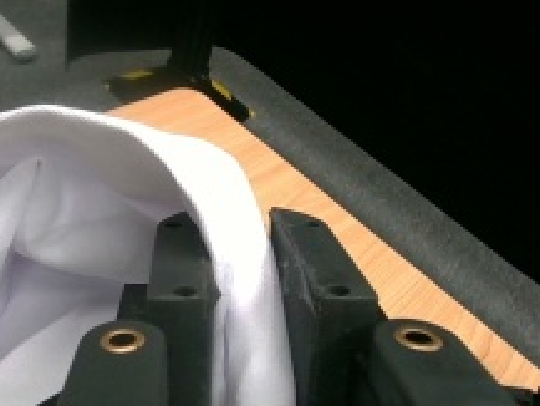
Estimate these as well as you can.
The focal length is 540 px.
Input: If I'm looking through this camera, how far away is the surface at [279, 245]? [inches]
Output: 4.0
Input: If I'm looking through this camera, how far away is the surface at [491, 257]? [inches]
Output: 57.9
Input: If I'm looking through this camera, how far away is the surface at [28, 217]? [inches]
Output: 5.5
Input: If I'm looking through this camera, how far away is the surface at [202, 325]? [inches]
Output: 3.0
